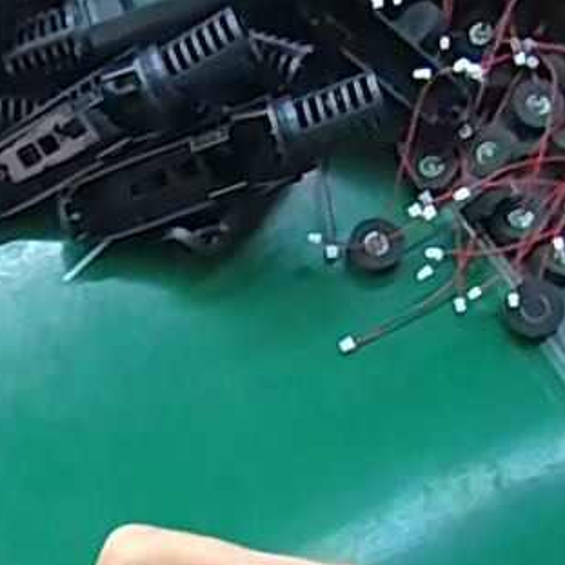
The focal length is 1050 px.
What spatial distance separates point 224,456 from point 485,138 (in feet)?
0.526

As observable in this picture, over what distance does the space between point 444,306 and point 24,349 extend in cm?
15.6

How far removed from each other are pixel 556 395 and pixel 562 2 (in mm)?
166

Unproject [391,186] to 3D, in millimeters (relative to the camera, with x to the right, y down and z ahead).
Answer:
(42, -37, 413)

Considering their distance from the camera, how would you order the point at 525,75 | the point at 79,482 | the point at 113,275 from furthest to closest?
the point at 525,75, the point at 113,275, the point at 79,482

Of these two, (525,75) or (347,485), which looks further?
(525,75)

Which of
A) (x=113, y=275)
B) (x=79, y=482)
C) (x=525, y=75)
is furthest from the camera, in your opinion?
(x=525, y=75)

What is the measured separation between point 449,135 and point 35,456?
0.201 metres

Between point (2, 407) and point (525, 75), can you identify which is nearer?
point (2, 407)

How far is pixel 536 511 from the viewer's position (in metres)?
0.374

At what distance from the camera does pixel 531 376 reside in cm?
39.5

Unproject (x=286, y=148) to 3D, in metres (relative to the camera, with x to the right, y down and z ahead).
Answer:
(0.001, -0.046, 0.360)

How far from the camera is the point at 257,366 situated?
38.6cm

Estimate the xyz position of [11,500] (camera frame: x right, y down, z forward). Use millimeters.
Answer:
(-91, 73, 348)

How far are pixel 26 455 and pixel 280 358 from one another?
0.098m

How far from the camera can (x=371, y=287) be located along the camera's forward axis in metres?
0.403

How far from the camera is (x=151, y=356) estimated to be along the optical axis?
1.250ft

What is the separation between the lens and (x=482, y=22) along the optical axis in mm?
450

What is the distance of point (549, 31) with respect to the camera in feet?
1.483

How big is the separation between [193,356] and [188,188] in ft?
0.206

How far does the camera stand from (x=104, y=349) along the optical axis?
1.246 ft

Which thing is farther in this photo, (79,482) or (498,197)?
(498,197)

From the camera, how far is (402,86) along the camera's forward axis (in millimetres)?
418
